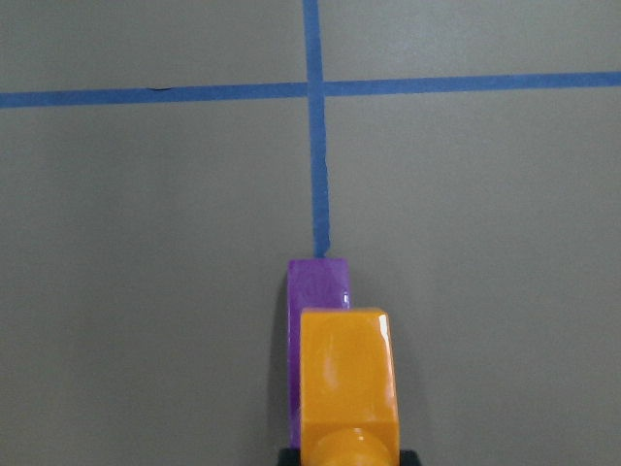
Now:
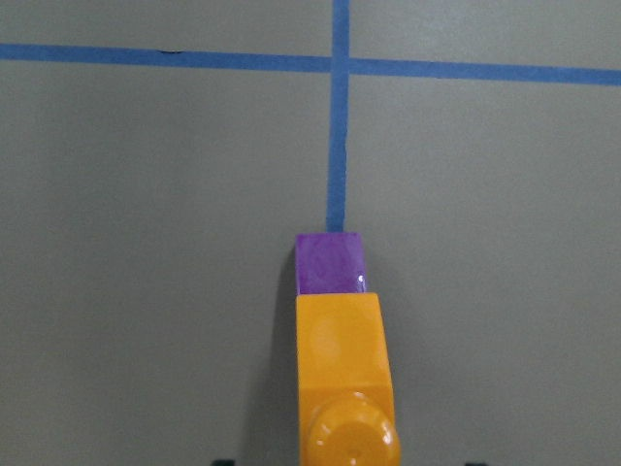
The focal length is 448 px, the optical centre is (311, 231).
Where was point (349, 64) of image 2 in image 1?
[324, 87]
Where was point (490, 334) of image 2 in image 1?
[470, 324]
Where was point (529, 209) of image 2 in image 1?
[497, 207]
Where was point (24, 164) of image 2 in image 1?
[35, 202]
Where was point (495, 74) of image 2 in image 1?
[458, 86]
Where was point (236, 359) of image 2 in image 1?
[239, 365]
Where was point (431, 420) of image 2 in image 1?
[421, 407]
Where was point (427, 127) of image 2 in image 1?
[399, 139]
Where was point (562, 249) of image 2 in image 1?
[530, 241]
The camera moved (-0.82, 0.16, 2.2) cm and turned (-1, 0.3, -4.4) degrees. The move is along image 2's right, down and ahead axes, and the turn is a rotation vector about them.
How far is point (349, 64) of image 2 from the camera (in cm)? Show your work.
In image 1: (324, 87)
Lens distortion: small
Without the rotation = (324, 87) rotated by (1, -0.3, 4.4) degrees = (333, 80)
Parallax in x = 333 − 349 = -16 px
Pixels from centre = 333 − 311 = 22 px
Depth = (focal length × move right − pixels from centre × move ahead) / parallax = (448 × (-0.82) − 22 × 2.2) / (-16) = (-367.36 − 48.4) / (-16) = -415.76 / (-16) = 26.0 cm
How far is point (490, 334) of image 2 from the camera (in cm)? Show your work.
In image 1: (470, 324)
Lens distortion: small
Without the rotation = (470, 324) rotated by (1, -0.3, 4.4) degrees = (460, 327)
Parallax in x = 460 − 490 = -30 px
Pixels from centre = 460 − 311 = 149 px
Depth = (focal length × move right − pixels from centre × move ahead) / parallax = (448 × (-0.82) − 149 × 2.2) / (-30) = (-367.36 − 327.8) / (-30) = -695.16 / (-30) = 23.2 cm
